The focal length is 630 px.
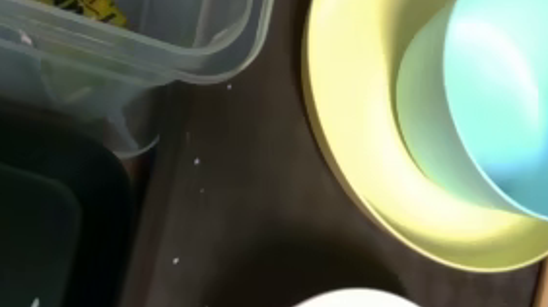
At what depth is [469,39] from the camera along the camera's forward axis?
34.4 centimetres

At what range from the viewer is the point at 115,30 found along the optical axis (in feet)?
0.507

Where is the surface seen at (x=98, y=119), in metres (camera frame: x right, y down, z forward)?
(-0.069, -0.013, 0.241)

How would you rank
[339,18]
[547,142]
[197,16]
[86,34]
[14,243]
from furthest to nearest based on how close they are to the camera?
[547,142] > [339,18] > [14,243] > [197,16] > [86,34]

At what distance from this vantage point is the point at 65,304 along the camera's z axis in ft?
0.742

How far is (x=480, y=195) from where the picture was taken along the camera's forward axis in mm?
284

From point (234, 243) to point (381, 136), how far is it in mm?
90

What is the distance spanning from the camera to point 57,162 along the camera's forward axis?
228 millimetres

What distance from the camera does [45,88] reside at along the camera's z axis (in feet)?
0.691

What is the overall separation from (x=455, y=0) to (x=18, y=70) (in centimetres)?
18.3

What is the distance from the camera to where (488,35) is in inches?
13.62

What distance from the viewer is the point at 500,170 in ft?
1.097

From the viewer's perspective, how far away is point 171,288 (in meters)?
0.249

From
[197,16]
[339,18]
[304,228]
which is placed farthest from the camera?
[339,18]

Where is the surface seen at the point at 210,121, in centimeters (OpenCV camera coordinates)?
(-2.8, -1.4, 27.2)

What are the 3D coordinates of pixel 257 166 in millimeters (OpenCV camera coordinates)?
(-8, 6, 279)

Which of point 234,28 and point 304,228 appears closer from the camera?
point 234,28

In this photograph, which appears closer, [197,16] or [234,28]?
[234,28]

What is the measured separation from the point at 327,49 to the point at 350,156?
0.050 metres

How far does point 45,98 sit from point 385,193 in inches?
6.35

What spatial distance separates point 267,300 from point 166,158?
0.075 metres

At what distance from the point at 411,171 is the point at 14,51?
198 millimetres
